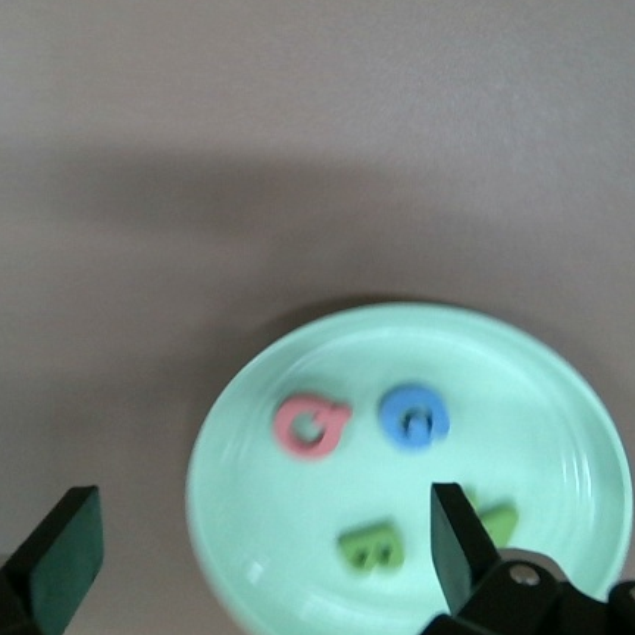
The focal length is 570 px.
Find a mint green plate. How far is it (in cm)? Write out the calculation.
Location: (532, 446)
Endpoints: (188, 512), (612, 426)
Size in the image = sqrt((612 - 188)^2 + (512 - 426)^2) = 433 px
Real size ≈ 19.6 cm
Depth = focal length * real size / size in the image = 570 * 19.6 / 433 = 25.8 cm
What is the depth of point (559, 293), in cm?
25.1
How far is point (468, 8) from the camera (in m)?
0.229
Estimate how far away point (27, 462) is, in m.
0.303
